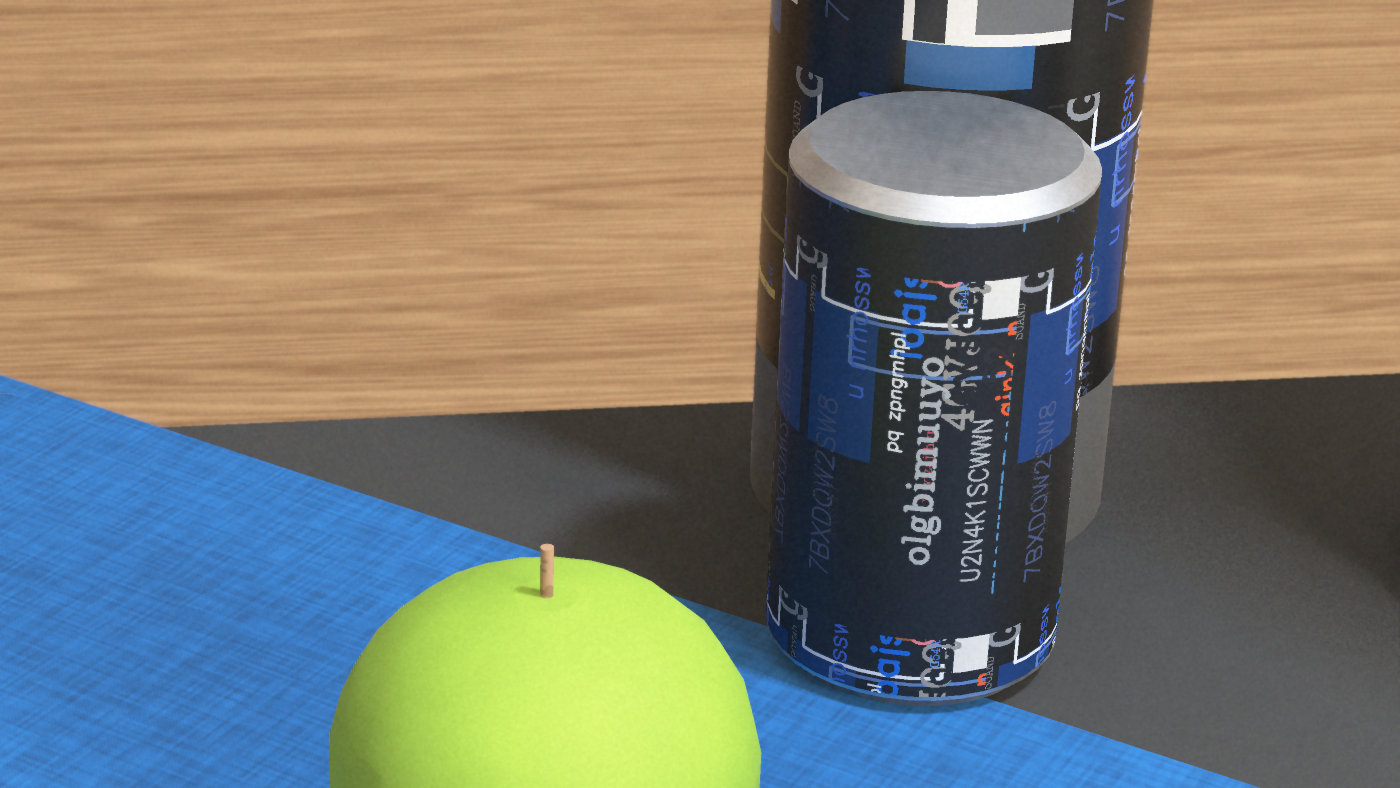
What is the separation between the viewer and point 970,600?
66.5 cm

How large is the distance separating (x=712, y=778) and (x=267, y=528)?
21.1 cm

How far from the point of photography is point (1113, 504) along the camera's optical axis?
0.768 meters

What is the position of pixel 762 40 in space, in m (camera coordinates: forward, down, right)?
(3.139, -0.359, 0.063)

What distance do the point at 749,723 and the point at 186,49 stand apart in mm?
2570

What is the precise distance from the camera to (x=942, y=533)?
0.656 m

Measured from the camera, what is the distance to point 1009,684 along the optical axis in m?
0.681

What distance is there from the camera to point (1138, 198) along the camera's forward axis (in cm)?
281.0

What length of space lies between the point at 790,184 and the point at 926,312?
0.138 feet

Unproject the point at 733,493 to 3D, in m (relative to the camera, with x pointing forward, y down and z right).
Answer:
(0.767, 0.025, 0.008)

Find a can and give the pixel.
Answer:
[928, 392]

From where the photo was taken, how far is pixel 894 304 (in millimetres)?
634

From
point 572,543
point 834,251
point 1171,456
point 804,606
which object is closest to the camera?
point 834,251

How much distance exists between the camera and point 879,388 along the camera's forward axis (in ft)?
2.110

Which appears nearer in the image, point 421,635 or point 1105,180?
point 421,635

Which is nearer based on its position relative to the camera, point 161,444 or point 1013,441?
point 1013,441

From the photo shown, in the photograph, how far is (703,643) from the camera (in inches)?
22.71

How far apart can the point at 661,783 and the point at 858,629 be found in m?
0.125
